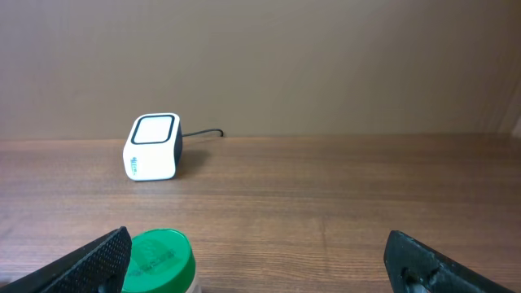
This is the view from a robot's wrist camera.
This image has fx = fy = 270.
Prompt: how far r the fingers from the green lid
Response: I estimate 14.6 centimetres.

